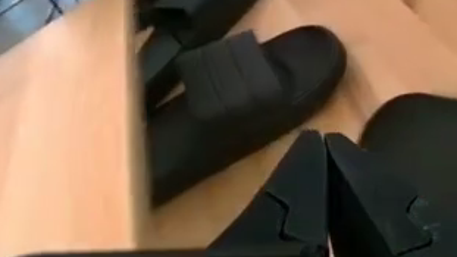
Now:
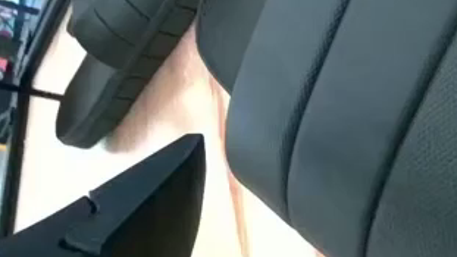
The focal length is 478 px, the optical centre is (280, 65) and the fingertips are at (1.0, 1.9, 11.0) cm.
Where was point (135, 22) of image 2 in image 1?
[253, 116]
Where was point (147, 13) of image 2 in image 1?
[267, 113]
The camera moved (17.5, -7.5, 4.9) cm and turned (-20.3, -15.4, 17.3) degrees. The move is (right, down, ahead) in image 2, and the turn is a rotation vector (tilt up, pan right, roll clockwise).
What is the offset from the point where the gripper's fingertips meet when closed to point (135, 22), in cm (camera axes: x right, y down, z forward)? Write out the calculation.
Same point in image 1: (253, 116)
Lens distortion: small
With the camera's turn undone = (253, 116) rotated by (20.3, 15.4, -17.3) degrees = (374, -70)
Disparity in x = 374 - 135 = 239 px
Pixels from centre = 374 - 280 = 94 px
Depth = (focal length × move right - pixels from centre × move ahead) / disparity = (478 × 17.5 - 94 × 4.9) / 239 = (8365 - 460.6) / 239 = 7904.4 / 239 = 33.1 cm
Right of the camera = (x - centre x) × depth / focal length = (135 - 280) × 33.1 / 478 = -10.0 cm
Down from the camera = (y - centre y) × depth / focal length = (22 - 65) × 33.1 / 478 = -3.0 cm
Offset = (right, down, depth) - fingertips = (-10.0, -3.0, 33.1) - (1.0, 1.9, 11.0) = (-11.0, -4.9, 22.1) cm
If I closed now, would that point be between the fingertips? no
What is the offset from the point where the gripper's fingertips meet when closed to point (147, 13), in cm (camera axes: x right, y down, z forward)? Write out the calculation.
Same point in image 1: (267, 113)
Lens distortion: small
With the camera's turn undone = (267, 113) rotated by (20.3, 15.4, -17.3) degrees = (388, -77)
Disparity in x = 388 - 147 = 241 px
Pixels from centre = 388 - 280 = 108 px
Depth = (focal length × move right - pixels from centre × move ahead) / disparity = (478 × 17.5 - 108 × 4.9) / 241 = (8365 - 529.2) / 241 = 7835.8 / 241 = 32.5 cm
Right of the camera = (x - centre x) × depth / focal length = (147 - 280) × 32.5 / 478 = -9.0 cm
Down from the camera = (y - centre y) × depth / focal length = (13 - 65) × 32.5 / 478 = -3.5 cm
Offset = (right, down, depth) - fingertips = (-9.0, -3.5, 32.5) - (1.0, 1.9, 11.0) = (-10.0, -5.4, 21.5) cm
If I closed now, would that point be between the fingertips? no
